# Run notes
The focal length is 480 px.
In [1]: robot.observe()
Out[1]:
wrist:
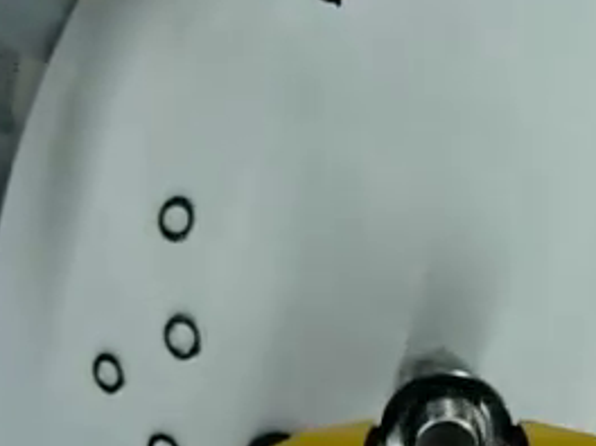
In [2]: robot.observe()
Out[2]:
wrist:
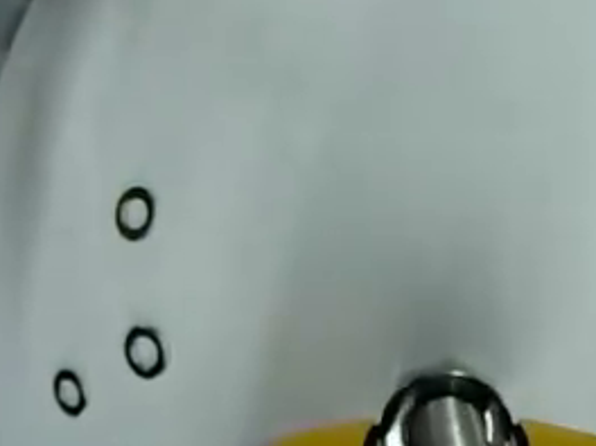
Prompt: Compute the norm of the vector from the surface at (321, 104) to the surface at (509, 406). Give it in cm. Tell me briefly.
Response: Around 11.4 centimeters, point to point.

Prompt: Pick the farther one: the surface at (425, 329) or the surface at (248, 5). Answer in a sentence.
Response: The surface at (248, 5) is the more distant one.

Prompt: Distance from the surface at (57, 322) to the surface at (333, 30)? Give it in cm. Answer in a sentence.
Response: They're about 15.3 centimeters apart.

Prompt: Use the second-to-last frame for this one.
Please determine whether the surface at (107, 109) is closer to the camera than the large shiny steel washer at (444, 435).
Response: No

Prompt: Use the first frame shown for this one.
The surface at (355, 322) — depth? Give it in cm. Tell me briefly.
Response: Looks like 17.7 centimeters.

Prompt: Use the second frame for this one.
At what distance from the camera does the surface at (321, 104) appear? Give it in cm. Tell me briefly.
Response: 15.5 centimeters or so.

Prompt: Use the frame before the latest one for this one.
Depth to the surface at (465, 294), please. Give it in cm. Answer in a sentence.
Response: The camera is 16.8 centimeters from the surface at (465, 294).

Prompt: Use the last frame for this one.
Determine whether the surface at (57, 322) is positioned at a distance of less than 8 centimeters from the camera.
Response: No

